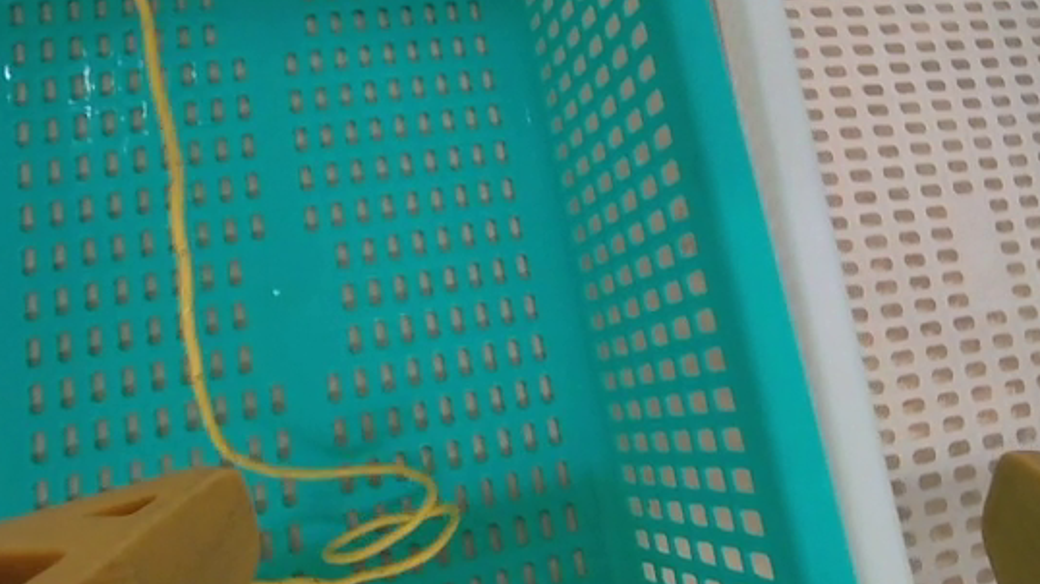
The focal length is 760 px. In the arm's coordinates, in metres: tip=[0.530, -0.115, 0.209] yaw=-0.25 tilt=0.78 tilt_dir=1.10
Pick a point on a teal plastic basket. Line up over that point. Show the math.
Teal plastic basket: pixel (613, 146)
Spot straight below the gripper: (499, 462)
Gap right in the picture ≈ 0.027 m
Gap up in the picture ≈ 0.099 m
Picture right, in the arm's axes = (cos(yaw), sin(yaw)) = (cos(-0.25), sin(-0.25)) = (0.969, -0.247)
Picture up, in the arm's axes = (-sin(yaw), cos(yaw)) = (0.247, 0.969)
Move = gap right × picture right + gap up × picture up = 0.027 × (0.969, -0.247) + 0.099 × (0.247, 0.969) = (0.051, 0.089) m
New position = tip + move = (0.530, -0.115) + (0.051, 0.089) = (0.581, -0.026) m
Distance to move = √(0.051² + 0.089²) = 0.103 m
Lined up before moving (within 0.02 m)? 0.103 ≥ 0.02, so no
